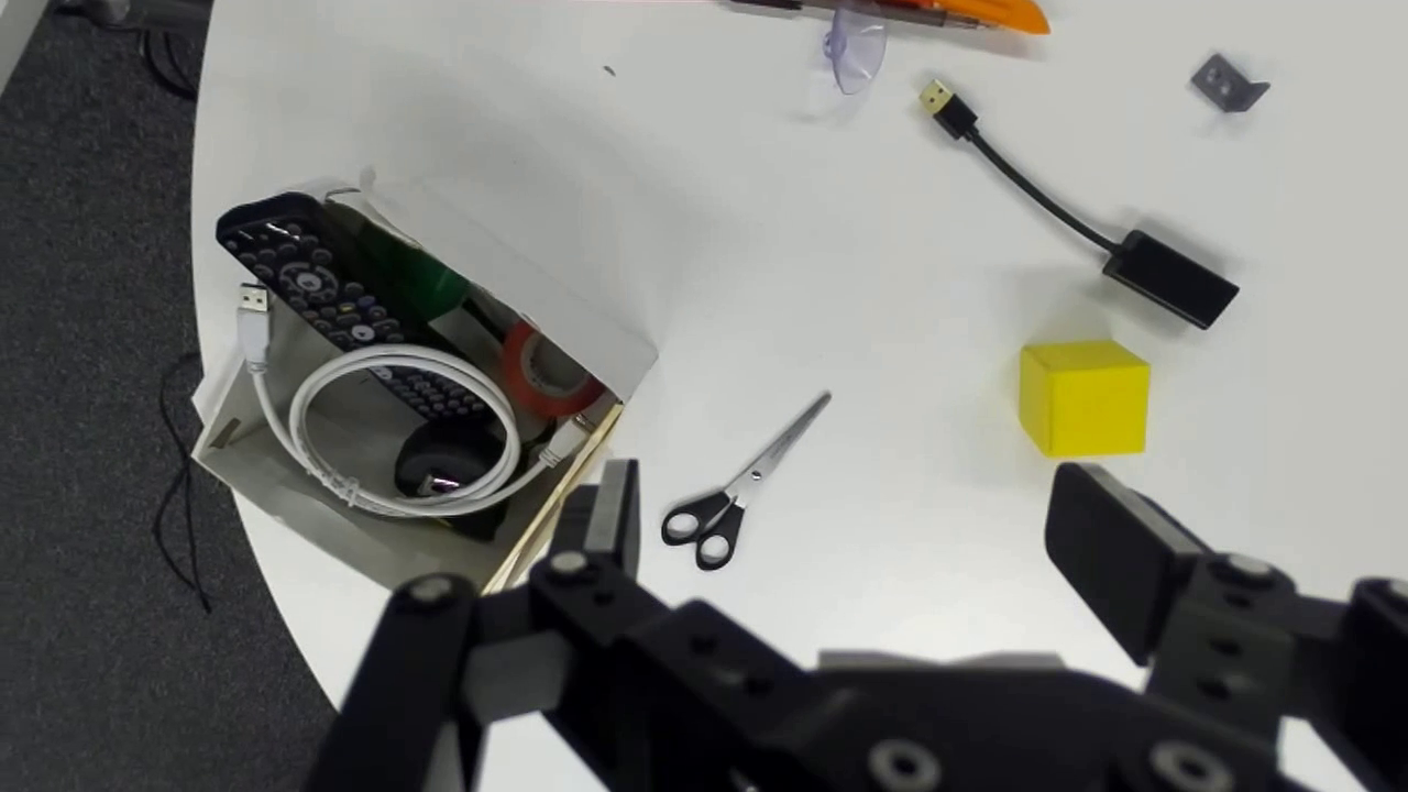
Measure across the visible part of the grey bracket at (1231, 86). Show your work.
Physical size ~ 3.2 cm
Edge pixels: (1202, 65), (1254, 104)
Apparent size = sqrt((1254 - 1202)**2 + (104 - 65)**2) = 65 px
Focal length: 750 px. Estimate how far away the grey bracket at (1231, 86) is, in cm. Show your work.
Depth = focal length * physical size / apparent size = 750 * 3.2 / 65 = 36.9 cm
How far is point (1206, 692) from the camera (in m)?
0.084
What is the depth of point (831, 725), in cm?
7.6
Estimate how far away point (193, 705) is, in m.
1.653
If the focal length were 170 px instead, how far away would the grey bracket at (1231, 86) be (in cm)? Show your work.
Depth = focal length * physical size / apparent size = 170 * 3.2 / 65 = 8.4 cm
